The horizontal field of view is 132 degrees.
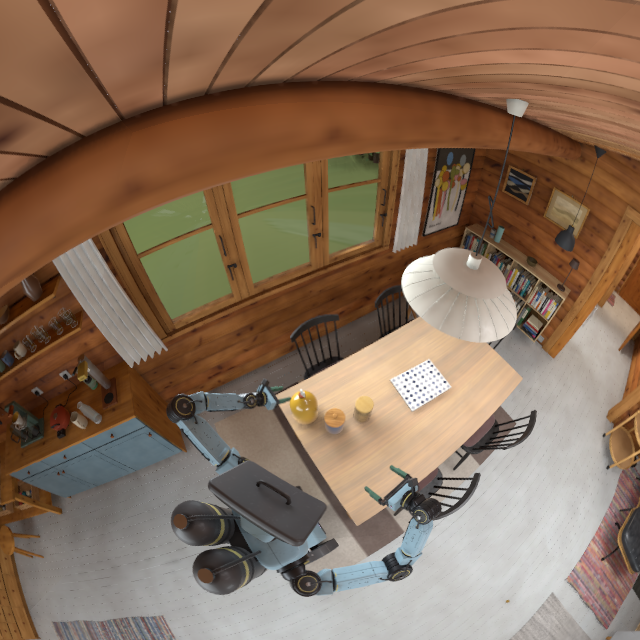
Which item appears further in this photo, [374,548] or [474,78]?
[374,548]

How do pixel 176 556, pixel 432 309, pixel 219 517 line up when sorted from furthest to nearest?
pixel 176 556
pixel 432 309
pixel 219 517

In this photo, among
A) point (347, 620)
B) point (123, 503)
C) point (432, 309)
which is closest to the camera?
point (432, 309)

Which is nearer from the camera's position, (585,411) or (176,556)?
(176,556)

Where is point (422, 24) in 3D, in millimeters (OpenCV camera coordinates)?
(118, -341, 172)

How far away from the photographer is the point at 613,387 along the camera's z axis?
2151mm

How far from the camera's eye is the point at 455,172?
2309 millimetres

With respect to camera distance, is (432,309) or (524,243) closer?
(432,309)

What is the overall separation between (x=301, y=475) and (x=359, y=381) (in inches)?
38.76

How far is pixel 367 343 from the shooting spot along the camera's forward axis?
2.886 meters

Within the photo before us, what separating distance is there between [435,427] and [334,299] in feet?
5.086

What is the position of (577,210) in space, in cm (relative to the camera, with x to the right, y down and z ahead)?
(250.2, -106.4, 171.4)

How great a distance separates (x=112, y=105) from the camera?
0.236 m

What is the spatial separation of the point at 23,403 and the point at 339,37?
2.912 meters

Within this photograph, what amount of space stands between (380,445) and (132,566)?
2399mm

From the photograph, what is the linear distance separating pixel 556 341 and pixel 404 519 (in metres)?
2.650

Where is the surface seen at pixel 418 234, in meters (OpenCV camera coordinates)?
(1.028, -0.892, 2.680)

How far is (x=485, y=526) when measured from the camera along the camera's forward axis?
1.546m

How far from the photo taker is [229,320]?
6.921 feet

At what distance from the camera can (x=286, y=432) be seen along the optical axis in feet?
7.403

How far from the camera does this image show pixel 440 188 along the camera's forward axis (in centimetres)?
235.7

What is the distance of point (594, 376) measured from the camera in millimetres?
2318

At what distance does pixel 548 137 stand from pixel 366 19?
1652 millimetres
